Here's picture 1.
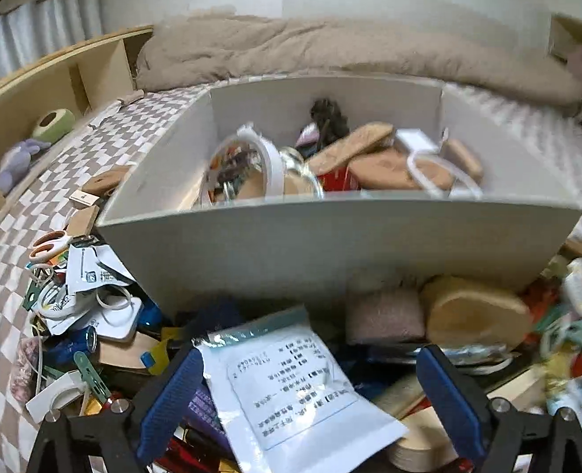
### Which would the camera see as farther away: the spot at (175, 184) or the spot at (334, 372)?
The spot at (175, 184).

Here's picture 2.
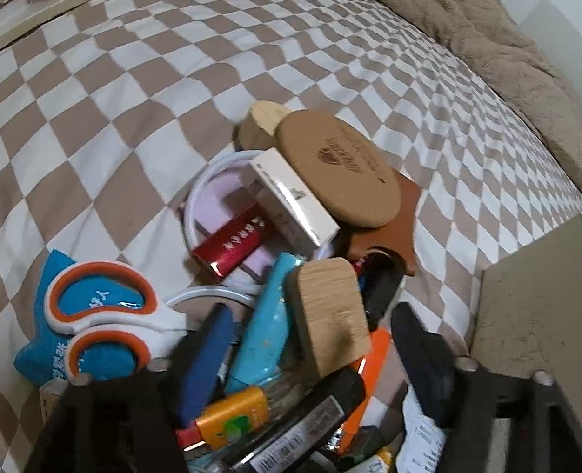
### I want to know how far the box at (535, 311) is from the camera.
About 0.139 metres.

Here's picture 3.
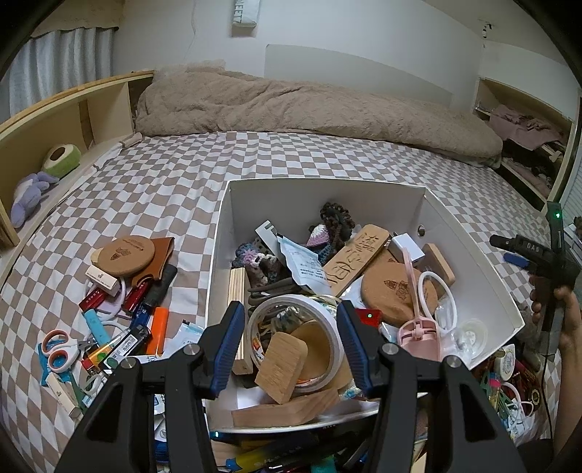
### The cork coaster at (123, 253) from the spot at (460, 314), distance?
About 0.485 metres.

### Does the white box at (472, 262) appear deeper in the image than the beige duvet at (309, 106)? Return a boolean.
False

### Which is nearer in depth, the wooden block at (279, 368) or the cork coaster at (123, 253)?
The wooden block.

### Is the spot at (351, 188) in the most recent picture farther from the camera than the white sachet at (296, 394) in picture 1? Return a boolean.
True

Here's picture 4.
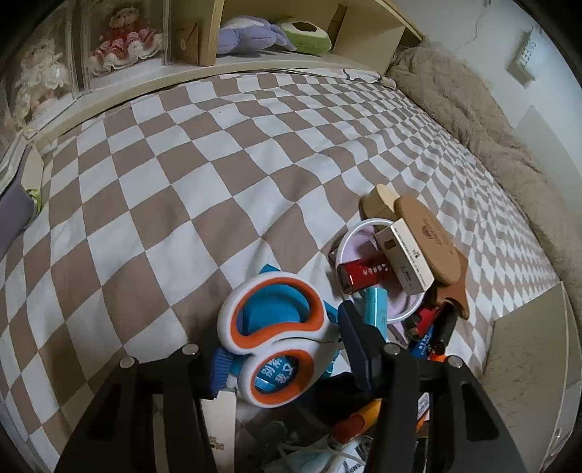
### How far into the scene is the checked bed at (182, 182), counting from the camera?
About 0.151 metres.

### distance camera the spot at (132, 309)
About 0.100 metres.

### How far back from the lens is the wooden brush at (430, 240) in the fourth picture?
About 0.163 metres.

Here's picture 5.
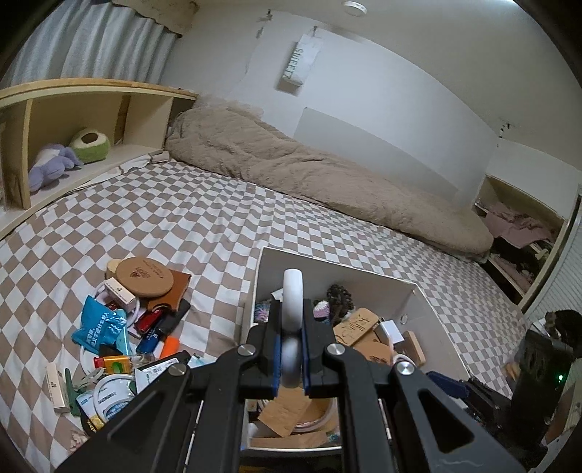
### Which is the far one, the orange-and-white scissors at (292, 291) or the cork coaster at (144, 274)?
The cork coaster.

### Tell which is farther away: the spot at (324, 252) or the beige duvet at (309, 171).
The beige duvet at (309, 171).

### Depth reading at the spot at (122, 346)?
About 0.196 metres.

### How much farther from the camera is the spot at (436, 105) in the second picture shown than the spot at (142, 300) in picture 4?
0.231 metres.

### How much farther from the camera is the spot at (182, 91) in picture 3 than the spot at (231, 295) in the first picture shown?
0.492 metres.

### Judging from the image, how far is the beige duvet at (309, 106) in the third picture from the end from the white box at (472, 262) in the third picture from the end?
About 0.833 metres.

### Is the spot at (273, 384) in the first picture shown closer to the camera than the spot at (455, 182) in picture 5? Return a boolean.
True

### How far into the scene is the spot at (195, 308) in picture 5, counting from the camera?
About 0.320 metres.

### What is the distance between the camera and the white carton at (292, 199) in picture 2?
About 0.139 metres.

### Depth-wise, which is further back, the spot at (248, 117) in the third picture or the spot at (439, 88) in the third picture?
The spot at (439, 88) in the third picture.

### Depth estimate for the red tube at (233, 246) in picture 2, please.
About 0.137 metres.

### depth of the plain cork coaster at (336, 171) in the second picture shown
About 0.164 metres.

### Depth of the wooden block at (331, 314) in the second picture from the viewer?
About 0.127 metres.

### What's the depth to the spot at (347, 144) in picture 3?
About 0.747 metres.

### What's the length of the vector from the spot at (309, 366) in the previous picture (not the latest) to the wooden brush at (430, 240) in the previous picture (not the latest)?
About 0.144 metres.

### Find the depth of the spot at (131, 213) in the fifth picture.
About 0.429 metres.

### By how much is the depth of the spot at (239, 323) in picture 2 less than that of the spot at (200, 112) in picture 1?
0.135 metres.

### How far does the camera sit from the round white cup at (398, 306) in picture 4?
About 0.153 metres.

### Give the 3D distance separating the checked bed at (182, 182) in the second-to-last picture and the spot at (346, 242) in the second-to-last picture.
About 0.133 metres.

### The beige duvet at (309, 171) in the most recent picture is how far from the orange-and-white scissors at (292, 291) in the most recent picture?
About 0.918 metres.

